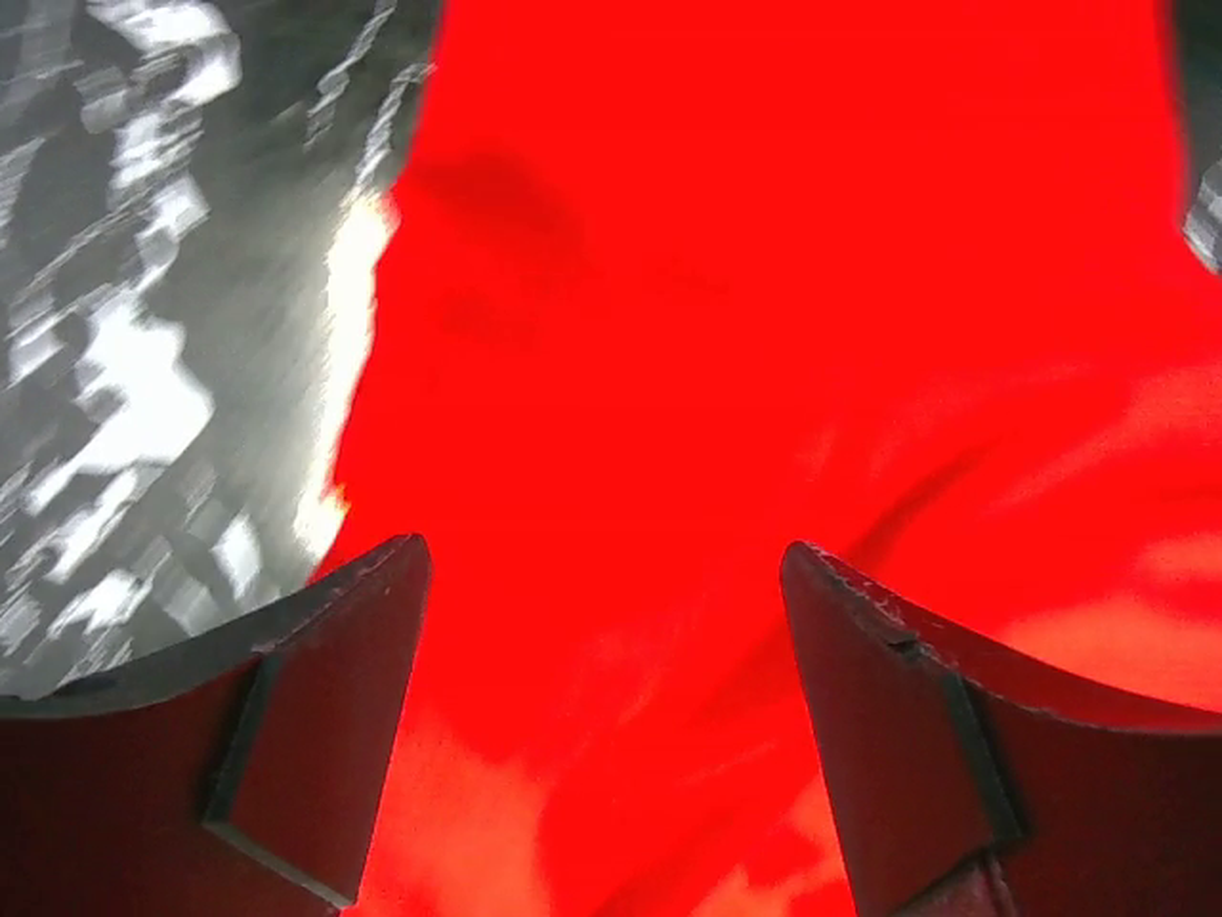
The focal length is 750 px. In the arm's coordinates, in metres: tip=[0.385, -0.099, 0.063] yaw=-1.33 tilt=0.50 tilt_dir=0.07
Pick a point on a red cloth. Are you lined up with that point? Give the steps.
Red cloth: pixel (745, 281)
Where the gripper would land: (589, 471)
Gap right in the image ≈ 0.037 m
Gap up in the image ≈ 0.049 m
Image right, in the arm's axes = (cos(yaw), sin(yaw)) = (cos(-1.33), sin(-1.33)) = (0.238, -0.971)
Image up, in the arm's axes = (-sin(yaw), cos(yaw)) = (0.971, 0.238)
Move = gap right × image right + gap up × image up = 0.037 × (0.238, -0.971) + 0.049 × (0.971, 0.238) = (0.056, -0.024) m
New position = tip + move = (0.385, -0.099) + (0.056, -0.024) = (0.441, -0.123) m
Length of the move = √(0.056² + (-0.024)²) = 0.061 m
Lined up (within 0.02 m)? 0.061 ≥ 0.02, so no
